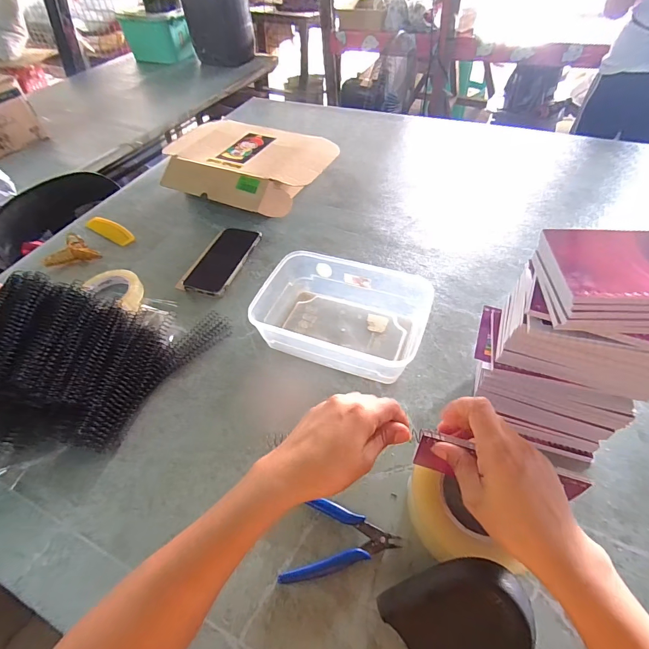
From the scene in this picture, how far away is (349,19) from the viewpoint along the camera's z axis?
185.8cm

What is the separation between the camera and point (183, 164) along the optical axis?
815 millimetres

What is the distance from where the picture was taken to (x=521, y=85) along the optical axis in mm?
2035

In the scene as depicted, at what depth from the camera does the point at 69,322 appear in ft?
1.55

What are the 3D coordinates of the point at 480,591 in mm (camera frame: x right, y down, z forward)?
(131, 224, 306)

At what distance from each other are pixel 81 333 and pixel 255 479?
14.22 inches

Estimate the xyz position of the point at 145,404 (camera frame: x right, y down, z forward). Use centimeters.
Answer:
(-24.4, 10.8, 49.7)

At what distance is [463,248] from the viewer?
0.67 metres

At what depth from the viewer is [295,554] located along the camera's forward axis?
0.38 meters

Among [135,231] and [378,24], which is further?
[378,24]

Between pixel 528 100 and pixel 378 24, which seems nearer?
pixel 378 24

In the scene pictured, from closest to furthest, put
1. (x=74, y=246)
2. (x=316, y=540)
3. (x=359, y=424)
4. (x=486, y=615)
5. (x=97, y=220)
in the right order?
(x=359, y=424) < (x=486, y=615) < (x=316, y=540) < (x=74, y=246) < (x=97, y=220)

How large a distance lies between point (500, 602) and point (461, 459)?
0.12 metres

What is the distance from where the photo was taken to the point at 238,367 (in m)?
0.53

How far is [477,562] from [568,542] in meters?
0.11

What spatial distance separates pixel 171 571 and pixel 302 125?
1.10 metres

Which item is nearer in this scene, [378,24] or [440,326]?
[440,326]

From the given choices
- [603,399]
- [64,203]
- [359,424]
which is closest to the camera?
[359,424]

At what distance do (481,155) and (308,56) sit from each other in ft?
6.04

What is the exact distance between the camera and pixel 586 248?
282 millimetres

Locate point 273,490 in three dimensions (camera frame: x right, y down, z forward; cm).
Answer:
(-3.5, 11.4, 25.2)

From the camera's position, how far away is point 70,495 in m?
0.43

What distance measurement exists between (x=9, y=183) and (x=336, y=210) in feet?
3.47
